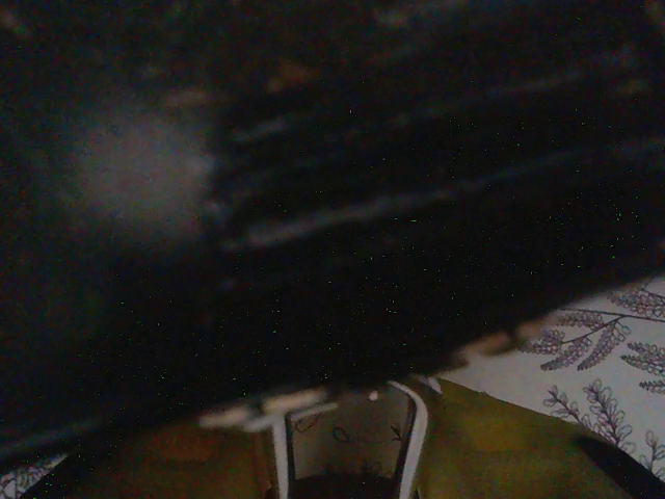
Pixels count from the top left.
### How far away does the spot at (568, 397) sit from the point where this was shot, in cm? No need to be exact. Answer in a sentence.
The z-distance from the camera to the spot at (568, 397) is 10cm.

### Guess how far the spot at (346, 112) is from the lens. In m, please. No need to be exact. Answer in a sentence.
From the viewpoint of this photo, the spot at (346, 112) is 0.10m away.

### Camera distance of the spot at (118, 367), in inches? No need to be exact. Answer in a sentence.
The spot at (118, 367) has a depth from the camera of 4in.

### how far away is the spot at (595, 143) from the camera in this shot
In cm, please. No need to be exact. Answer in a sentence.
The distance between the lens and the spot at (595, 143) is 10cm.

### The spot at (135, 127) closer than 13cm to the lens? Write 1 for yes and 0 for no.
1

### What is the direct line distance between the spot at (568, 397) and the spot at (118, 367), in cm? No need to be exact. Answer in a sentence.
In the real scene, the spot at (568, 397) and the spot at (118, 367) are separated by 11cm, point to point.

